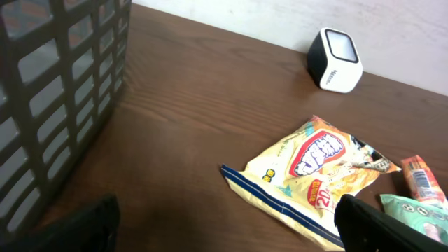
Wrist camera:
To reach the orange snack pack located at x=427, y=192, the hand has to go right.
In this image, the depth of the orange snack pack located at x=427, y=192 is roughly 28.4 centimeters.
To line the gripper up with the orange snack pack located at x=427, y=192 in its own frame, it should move 25.5 centimeters to the right and 12.8 centimeters down.
